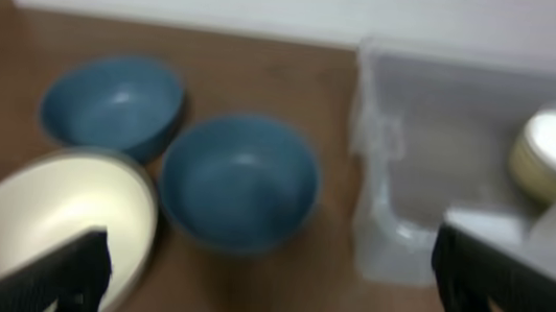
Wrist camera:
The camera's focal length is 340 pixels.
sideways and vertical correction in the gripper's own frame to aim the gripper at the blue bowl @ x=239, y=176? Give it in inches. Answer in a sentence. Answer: Aligning the claw with the blue bowl @ x=239, y=176 in the gripper's own frame takes 1.2 in to the left and 6.8 in down.
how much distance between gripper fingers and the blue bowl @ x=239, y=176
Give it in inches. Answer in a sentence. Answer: The separation between the fingertips and the blue bowl @ x=239, y=176 measures 13.0 in.
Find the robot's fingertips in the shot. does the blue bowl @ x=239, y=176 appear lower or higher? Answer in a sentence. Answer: In the shot, the blue bowl @ x=239, y=176 appears higher than the robot's fingertips.
